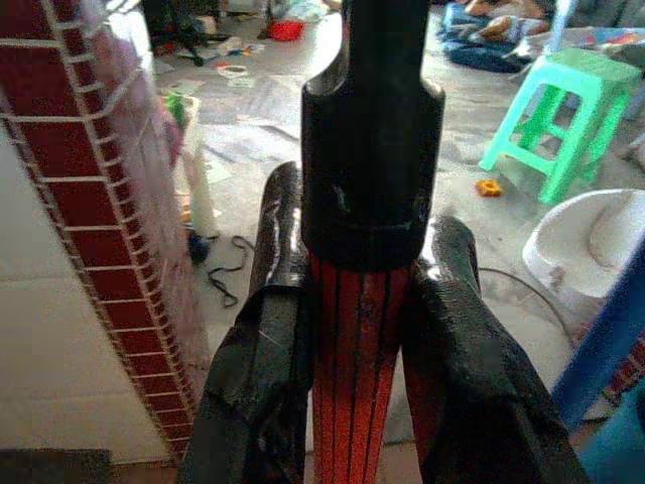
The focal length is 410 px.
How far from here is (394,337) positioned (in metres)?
0.080

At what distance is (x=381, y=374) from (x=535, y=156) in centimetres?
151.5

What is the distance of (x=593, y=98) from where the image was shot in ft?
3.969

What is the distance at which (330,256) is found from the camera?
6.8cm

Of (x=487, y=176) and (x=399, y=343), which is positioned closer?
(x=399, y=343)

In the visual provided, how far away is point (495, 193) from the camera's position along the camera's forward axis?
1413 millimetres

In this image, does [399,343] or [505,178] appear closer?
[399,343]

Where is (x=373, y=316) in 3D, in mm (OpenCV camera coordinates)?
(8, 13, 72)

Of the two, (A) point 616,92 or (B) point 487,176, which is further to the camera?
(B) point 487,176

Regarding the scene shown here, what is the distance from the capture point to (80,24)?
0.263 metres

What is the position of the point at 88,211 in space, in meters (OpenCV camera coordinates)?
(-0.200, -0.026, 0.342)

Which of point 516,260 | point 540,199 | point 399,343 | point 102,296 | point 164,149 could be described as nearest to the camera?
point 399,343

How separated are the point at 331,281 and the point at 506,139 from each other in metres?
1.563

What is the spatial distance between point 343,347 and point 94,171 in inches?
12.30

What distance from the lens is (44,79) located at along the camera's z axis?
0.887ft

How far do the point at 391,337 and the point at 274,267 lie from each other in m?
0.027

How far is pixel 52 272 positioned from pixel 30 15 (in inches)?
9.27

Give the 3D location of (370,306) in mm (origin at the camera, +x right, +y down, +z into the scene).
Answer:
(8, 11, 71)

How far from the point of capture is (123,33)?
13.64 inches

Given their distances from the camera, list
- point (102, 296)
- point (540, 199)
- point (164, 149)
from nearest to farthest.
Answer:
point (102, 296)
point (164, 149)
point (540, 199)

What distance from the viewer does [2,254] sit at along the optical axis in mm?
372

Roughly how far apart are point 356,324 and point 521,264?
48.76 inches

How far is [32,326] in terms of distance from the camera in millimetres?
439
